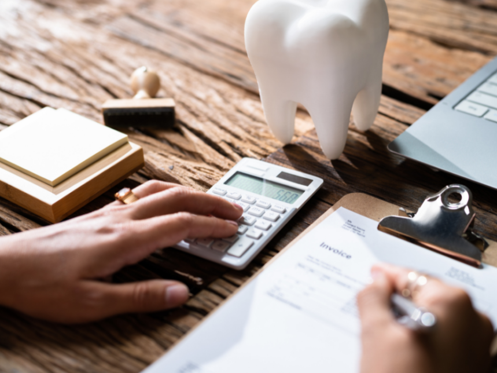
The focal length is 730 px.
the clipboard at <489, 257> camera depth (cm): 62.9
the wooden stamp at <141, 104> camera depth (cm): 82.3
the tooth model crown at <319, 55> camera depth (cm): 66.6
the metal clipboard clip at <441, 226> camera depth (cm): 63.9
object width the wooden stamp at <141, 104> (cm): 8.1
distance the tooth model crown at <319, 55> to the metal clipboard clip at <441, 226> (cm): 18.9
